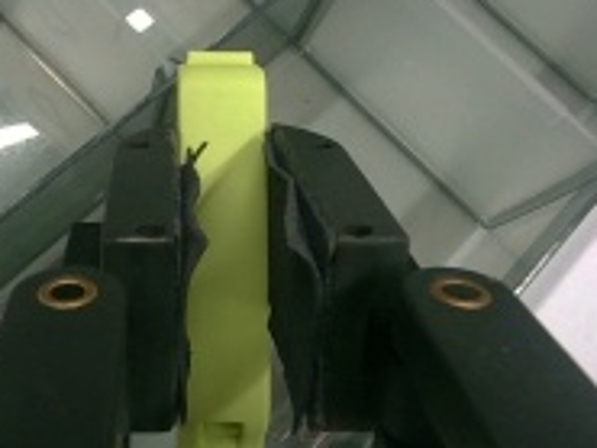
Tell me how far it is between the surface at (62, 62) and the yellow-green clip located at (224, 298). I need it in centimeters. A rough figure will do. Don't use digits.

eight centimetres

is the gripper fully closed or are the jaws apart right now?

The jaws are partly open, with a gap between them filled by a yellow-green object.

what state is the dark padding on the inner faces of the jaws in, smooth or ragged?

The dark padding looks ragged and is peeling at the edges.

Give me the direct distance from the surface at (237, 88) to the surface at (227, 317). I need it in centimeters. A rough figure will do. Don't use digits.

three centimetres

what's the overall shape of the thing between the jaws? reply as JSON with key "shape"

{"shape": "long narrow bar"}

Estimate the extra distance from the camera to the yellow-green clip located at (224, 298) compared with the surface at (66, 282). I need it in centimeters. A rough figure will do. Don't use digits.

three centimetres

